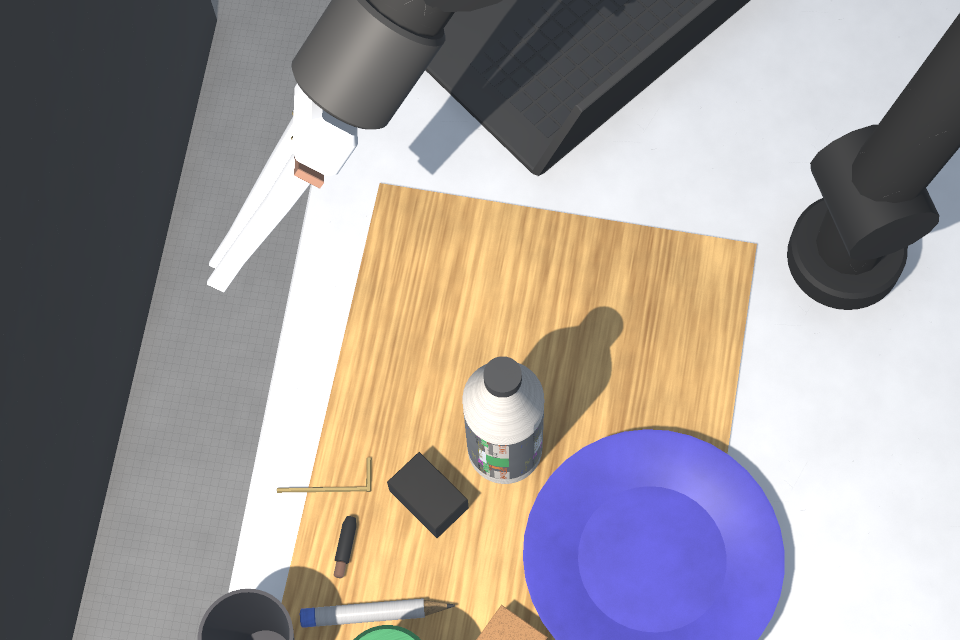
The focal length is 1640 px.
Q: Distance of the plate at (653,543) from camera < 10 ft? Write 1 for yes and 0 for no.
A: 1
Q: Give me the range from the camera to the hex key at (335,489). No need to be exact. Answer in a sentence.
A: Seen from the camera, the hex key at (335,489) lies at a depth of 5 ft.
Q: I need to know if the plug at (344,546) is closer than 11 ft to the camera. Write 1 for yes and 0 for no.
A: 1
Q: In this image, which is closer: the spot at pixel (813,628) or the spot at pixel (538,8)? Answer in a sentence.
A: For the spot at pixel (813,628) versus the spot at pixel (538,8), closer to the camera is the spot at pixel (813,628).
